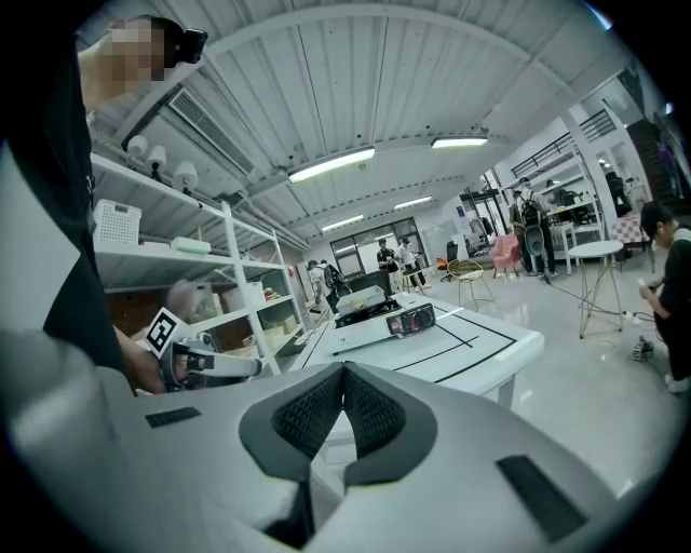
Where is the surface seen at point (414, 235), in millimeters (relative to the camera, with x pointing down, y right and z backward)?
(-1253, 1987, -4522)

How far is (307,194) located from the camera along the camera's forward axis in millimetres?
3048

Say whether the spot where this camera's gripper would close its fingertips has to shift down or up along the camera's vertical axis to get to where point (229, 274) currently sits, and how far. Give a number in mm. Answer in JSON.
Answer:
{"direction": "up", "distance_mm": 84}

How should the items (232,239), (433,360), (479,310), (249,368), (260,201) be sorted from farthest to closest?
(260,201) > (479,310) > (232,239) > (433,360) > (249,368)

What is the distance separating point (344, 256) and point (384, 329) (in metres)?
4.219

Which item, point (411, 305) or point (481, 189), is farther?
point (481, 189)

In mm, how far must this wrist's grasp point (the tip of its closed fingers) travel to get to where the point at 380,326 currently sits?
354

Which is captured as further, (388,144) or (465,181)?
(465,181)

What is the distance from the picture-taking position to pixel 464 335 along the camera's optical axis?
0.334 meters

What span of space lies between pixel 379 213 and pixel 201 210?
4.377 metres

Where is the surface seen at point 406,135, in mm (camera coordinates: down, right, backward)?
(-2283, 956, -2021)

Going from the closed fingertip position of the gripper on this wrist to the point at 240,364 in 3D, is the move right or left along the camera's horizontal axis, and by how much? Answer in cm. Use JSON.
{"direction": "left", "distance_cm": 12.8}

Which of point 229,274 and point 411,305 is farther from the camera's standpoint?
point 229,274

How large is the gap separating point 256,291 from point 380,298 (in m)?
1.325

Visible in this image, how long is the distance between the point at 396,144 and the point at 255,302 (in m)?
2.948

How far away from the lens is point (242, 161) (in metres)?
1.398

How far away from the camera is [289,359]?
6.404ft

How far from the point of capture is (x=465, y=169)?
323.3 cm

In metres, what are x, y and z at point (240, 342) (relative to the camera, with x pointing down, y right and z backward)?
(0.709, -1.170, -1.543)

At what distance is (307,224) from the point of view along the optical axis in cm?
403.8

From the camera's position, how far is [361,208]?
4.195m

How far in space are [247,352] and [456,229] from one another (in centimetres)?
565.6

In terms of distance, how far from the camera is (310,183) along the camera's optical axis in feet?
8.794

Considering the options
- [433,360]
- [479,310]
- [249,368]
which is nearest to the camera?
[249,368]

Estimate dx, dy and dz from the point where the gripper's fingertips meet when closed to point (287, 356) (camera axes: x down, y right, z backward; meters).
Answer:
(1.021, -0.797, -1.931)

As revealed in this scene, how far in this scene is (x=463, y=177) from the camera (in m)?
3.648

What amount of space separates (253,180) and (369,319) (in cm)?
274.1
